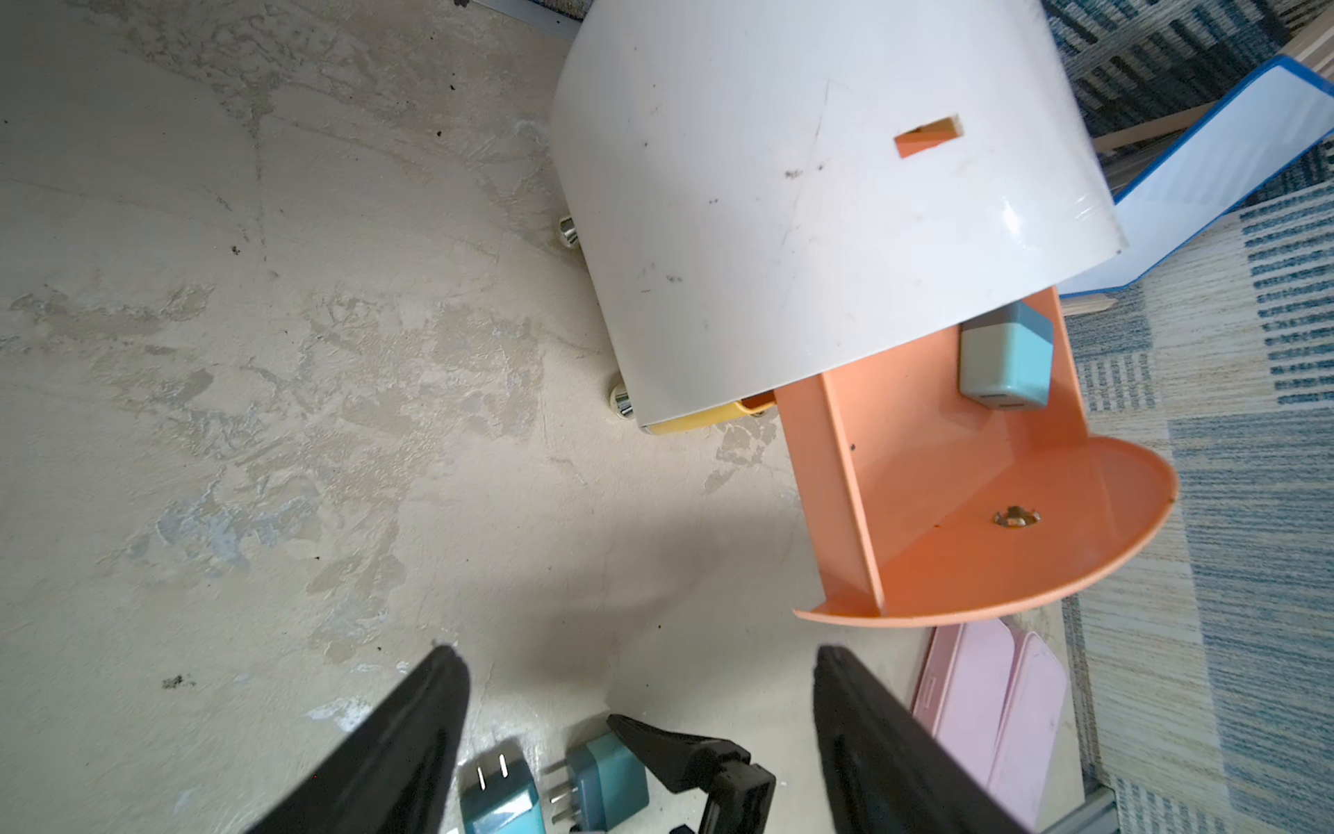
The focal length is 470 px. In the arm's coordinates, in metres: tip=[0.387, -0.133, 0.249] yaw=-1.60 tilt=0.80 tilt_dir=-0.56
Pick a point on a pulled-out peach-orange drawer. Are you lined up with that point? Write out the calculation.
Pulled-out peach-orange drawer: at (910, 464)
Going straight down, the gripper lands at: (477, 558)
Offset right in the image ≈ 0.170 m
Offset up in the image ≈ 0.048 m
Image right, in the arm's axes = (cos(yaw), sin(yaw)) = (cos(-1.60), sin(-1.60)) = (-0.029, -1.000)
Image up, in the arm's axes = (-sin(yaw), cos(yaw)) = (1.000, -0.029)
Move = offset right × image right + offset up × image up = 0.170 × (-0.029, -1.000) + 0.048 × (1.000, -0.029) = (0.043, -0.171) m
Target = tip + move = (0.387, -0.133) + (0.043, -0.171) = (0.430, -0.304) m
Length of the move = √(0.043² + (-0.171)²) = 0.176 m
Lined up (within 0.02 m)? 0.176 ≥ 0.02, so no
